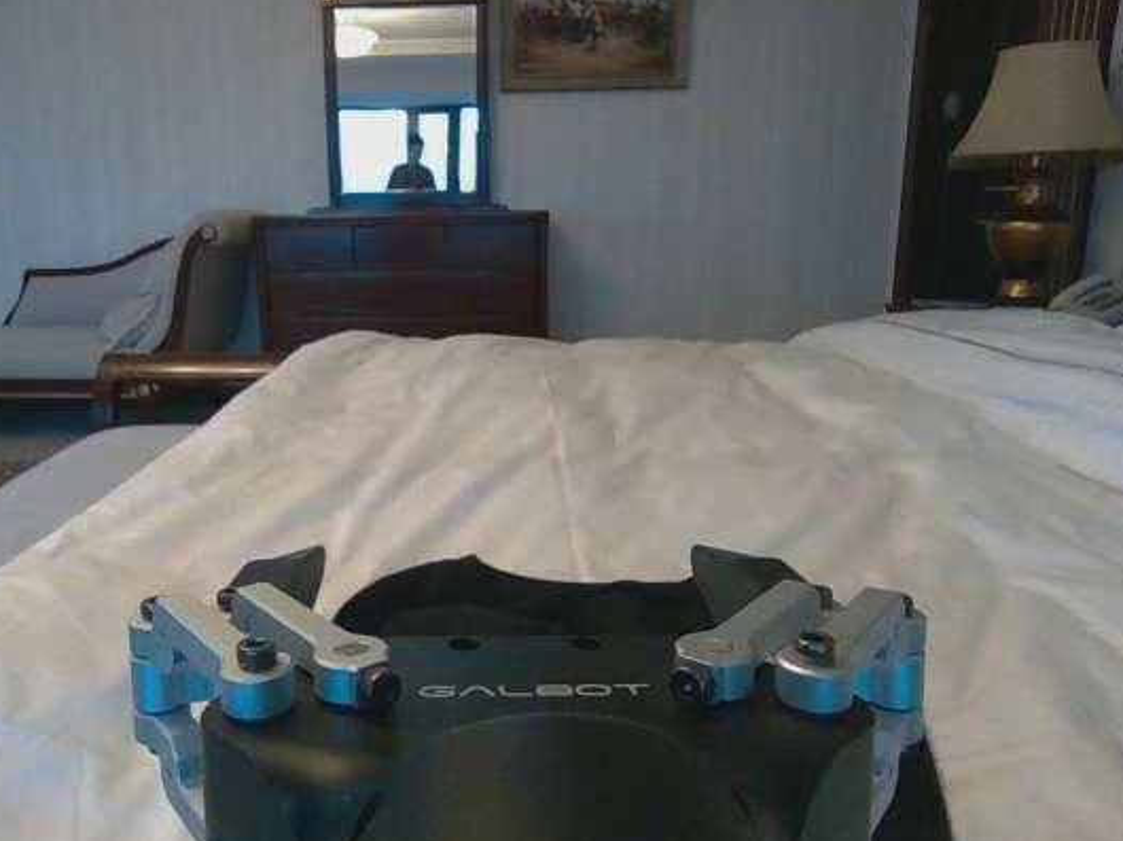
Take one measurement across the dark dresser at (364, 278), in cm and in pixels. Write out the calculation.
Actual span ≈ 112.5 cm
Endpoints: (259, 284), (544, 268)
Span in the image = sqrt((544 - 259)^2 + (284 - 268)^2) = 285 px
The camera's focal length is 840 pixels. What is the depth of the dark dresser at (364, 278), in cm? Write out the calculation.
Distance from the camera = focal length * actual span / span in the image = 840 * 112.5 / 285 = 331.6 cm
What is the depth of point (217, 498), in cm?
82.1
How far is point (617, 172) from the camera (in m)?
3.64
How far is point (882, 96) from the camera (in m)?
3.53
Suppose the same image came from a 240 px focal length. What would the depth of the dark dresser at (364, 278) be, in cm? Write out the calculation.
Distance from the camera = focal length * actual span / span in the image = 240 * 112.5 / 285 = 94.7 cm
